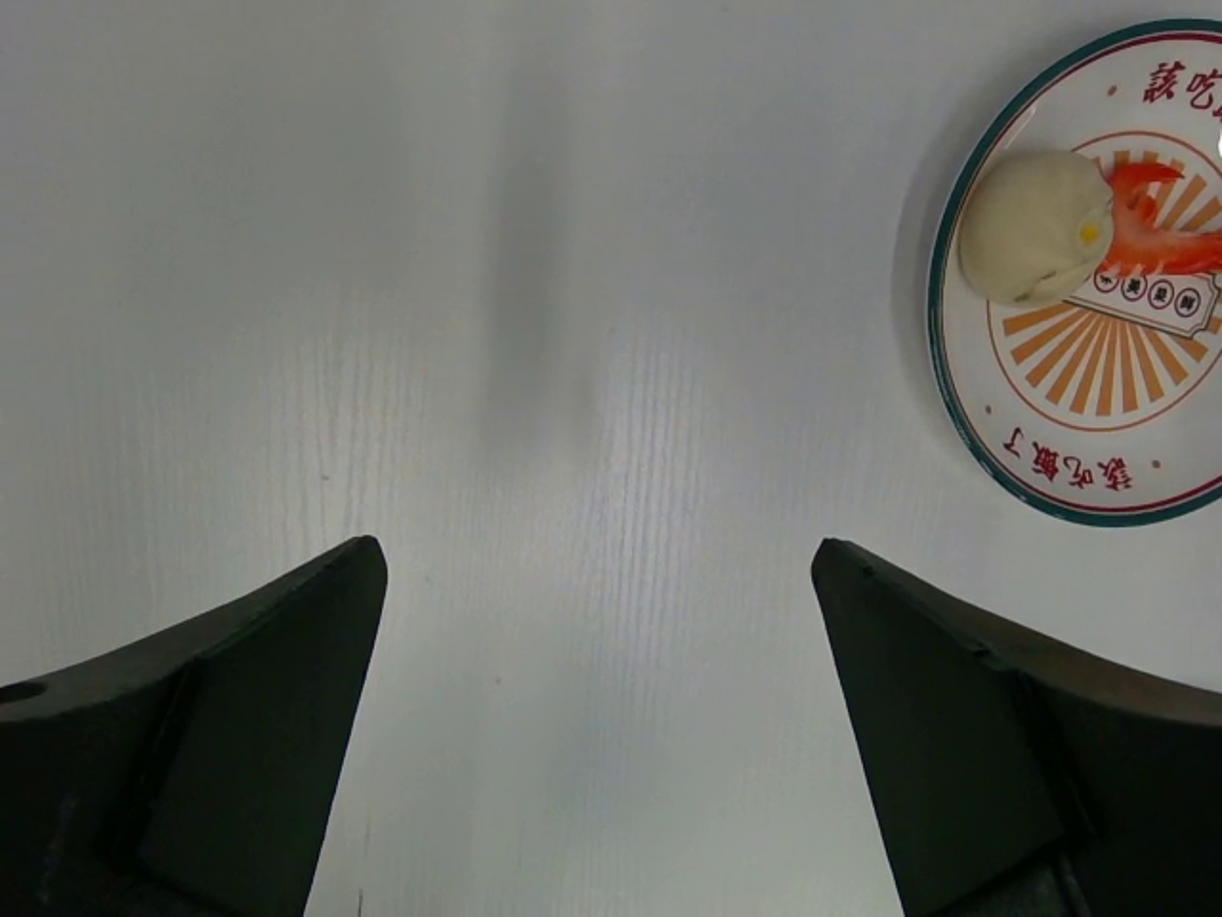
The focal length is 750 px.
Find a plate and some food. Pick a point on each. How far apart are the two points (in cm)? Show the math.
Plate: at (1083, 400), depth ≈ 32.4 cm
Food: at (1037, 214), depth ≈ 26.5 cm
Offset in the image plane ≈ 8.2 cm
Depth offset = 32.4 - 26.5 = 5.9 cm
Straight-line distance = √(offset in the image plane² + depth offset²) = √(8.2² + 5.9²) = 10.1 cm
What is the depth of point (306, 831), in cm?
11.2
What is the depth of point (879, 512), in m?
0.326
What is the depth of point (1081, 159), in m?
0.271
